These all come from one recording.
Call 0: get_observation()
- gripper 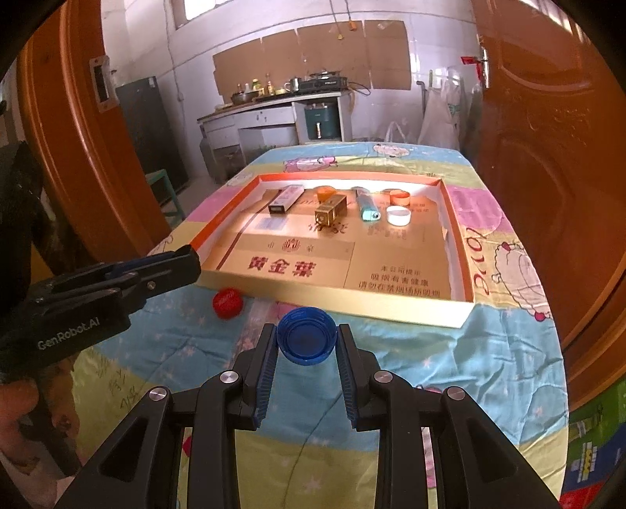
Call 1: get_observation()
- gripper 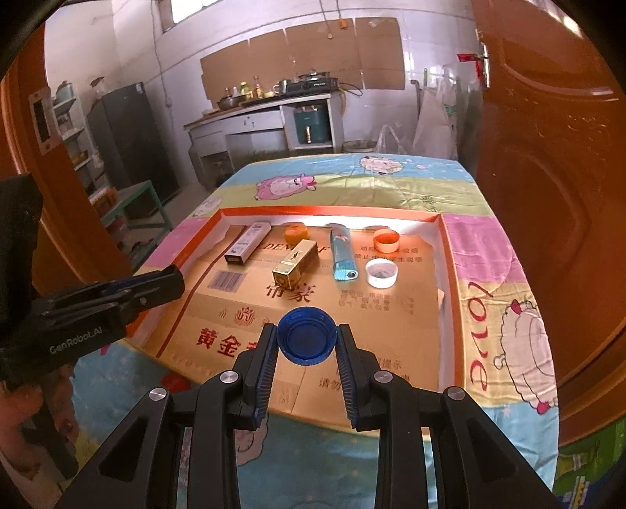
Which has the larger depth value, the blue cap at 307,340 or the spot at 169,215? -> the spot at 169,215
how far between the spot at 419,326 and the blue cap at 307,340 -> 11.2 cm
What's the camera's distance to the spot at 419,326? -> 18.1 cm
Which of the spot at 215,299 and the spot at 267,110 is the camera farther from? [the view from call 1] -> the spot at 267,110
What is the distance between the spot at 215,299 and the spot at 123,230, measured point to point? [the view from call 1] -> 204.7 cm
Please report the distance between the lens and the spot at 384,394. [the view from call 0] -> 7.1 cm
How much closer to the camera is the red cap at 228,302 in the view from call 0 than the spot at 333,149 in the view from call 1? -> 131.1 cm
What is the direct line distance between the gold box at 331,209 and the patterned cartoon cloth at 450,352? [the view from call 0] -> 20.1 cm
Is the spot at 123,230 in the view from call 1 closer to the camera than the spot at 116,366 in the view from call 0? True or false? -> false
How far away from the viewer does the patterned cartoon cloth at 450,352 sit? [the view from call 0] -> 15.6 cm
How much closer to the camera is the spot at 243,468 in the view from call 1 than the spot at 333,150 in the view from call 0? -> 41.9 cm
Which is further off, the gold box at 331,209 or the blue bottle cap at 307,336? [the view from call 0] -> the gold box
